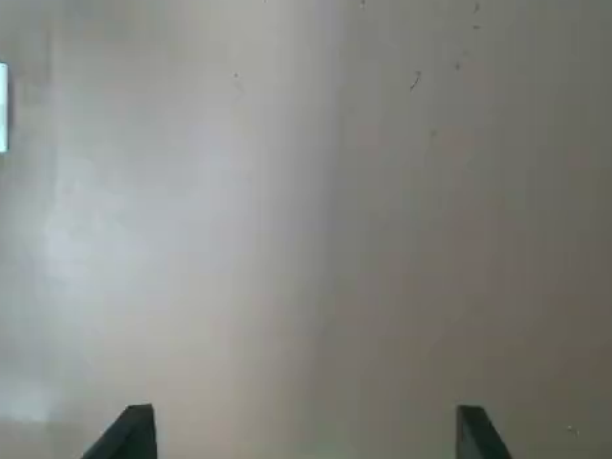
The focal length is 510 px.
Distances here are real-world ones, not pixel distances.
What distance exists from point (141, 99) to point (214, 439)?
43.0 cm

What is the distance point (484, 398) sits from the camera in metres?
0.609

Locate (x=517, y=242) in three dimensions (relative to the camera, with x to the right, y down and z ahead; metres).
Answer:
(0.239, 0.014, 0.561)

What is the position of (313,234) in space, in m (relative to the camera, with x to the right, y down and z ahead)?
(0.009, 0.005, 0.587)

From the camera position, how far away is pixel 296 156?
0.569 meters

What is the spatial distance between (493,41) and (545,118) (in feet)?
0.320

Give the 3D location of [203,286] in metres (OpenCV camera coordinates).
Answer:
(-0.121, 0.068, 0.618)

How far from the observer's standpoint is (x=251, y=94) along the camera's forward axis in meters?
0.560

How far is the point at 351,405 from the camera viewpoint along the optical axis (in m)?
0.631

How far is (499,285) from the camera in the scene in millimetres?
575

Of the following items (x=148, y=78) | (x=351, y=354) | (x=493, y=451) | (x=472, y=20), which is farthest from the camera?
(x=351, y=354)

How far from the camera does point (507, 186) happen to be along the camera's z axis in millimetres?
549

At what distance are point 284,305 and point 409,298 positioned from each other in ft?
0.486

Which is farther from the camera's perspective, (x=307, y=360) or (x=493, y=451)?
(x=307, y=360)

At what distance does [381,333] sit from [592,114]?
33.6cm

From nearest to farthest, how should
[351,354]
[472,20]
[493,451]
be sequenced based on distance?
[493,451]
[472,20]
[351,354]

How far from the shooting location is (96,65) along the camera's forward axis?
57.3 cm

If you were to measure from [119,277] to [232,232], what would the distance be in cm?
15.3

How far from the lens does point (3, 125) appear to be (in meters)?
0.596

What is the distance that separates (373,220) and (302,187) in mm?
88

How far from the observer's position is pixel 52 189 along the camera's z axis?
2.006 ft

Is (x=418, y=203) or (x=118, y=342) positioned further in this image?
(x=118, y=342)

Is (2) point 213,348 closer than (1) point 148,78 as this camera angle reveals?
No
